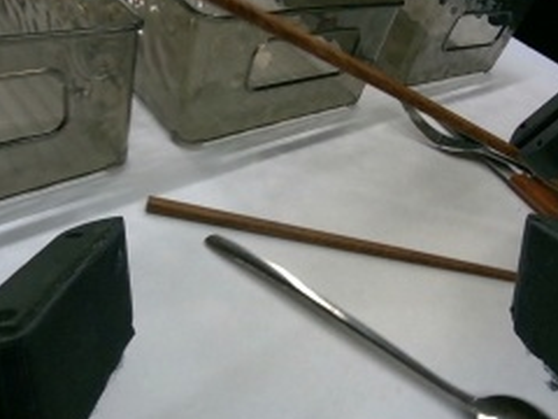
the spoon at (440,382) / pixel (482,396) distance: 2.2 cm
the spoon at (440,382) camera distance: 20.3 cm
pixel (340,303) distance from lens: 22.7 cm
